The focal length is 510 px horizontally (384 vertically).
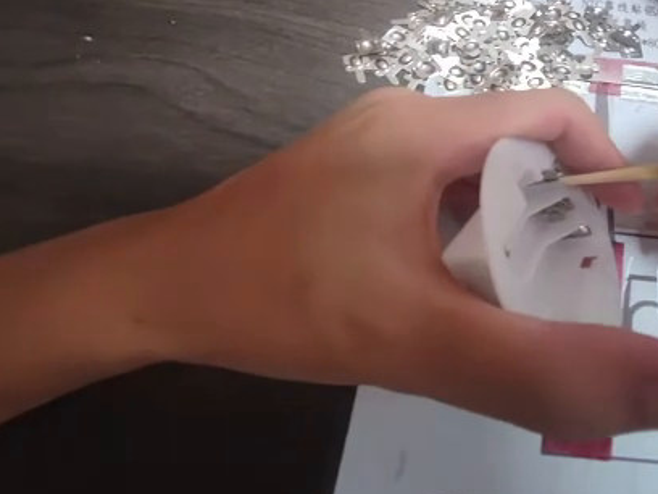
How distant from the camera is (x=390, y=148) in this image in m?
0.098

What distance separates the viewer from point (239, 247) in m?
0.111

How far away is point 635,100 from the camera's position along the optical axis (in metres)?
0.151

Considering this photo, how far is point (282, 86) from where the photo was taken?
171mm

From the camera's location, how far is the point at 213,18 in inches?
6.87

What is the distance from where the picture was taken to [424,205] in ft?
0.323

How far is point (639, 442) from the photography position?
16.0 centimetres

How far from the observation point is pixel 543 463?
164 millimetres

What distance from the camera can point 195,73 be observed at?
17.6cm
